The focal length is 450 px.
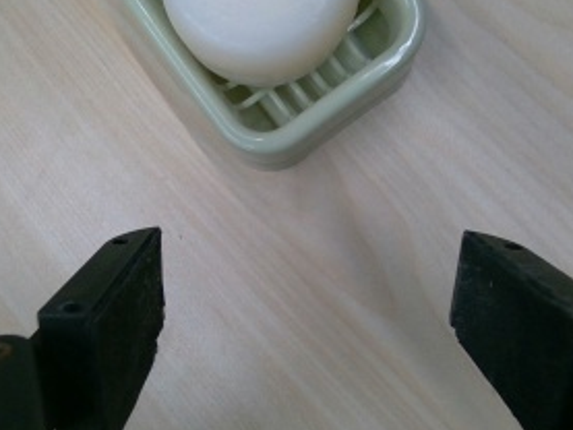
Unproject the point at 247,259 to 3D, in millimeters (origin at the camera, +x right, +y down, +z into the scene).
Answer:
(-17, 19, 189)

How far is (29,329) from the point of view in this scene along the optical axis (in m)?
0.19

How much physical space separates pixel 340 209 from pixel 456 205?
0.152 ft

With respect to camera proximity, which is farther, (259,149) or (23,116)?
(23,116)

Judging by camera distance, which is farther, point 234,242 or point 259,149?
point 234,242

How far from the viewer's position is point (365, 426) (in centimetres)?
18.6

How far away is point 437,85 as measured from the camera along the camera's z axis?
0.609ft

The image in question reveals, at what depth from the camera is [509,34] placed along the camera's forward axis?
18.5 cm

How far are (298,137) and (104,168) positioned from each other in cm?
9.1

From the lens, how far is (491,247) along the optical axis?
0.09 metres

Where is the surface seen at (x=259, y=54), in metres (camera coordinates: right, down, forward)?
(-0.009, -0.051, 0.144)

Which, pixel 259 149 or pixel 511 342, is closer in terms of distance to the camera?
pixel 511 342

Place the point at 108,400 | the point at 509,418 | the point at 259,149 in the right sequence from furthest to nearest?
the point at 509,418 > the point at 259,149 > the point at 108,400

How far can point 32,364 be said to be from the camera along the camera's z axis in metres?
0.06

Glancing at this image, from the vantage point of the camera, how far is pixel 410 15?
0.16 meters

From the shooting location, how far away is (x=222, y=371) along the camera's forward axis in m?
0.19

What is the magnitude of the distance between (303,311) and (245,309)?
0.080 feet

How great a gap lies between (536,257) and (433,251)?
0.329 ft

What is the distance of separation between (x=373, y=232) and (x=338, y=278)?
24mm

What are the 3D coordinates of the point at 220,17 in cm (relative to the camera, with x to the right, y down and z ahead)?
(-2.1, -6.2, 14.1)

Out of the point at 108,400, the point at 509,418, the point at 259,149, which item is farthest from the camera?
the point at 509,418

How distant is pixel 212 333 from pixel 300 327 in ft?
0.12

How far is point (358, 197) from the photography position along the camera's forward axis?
0.19 m
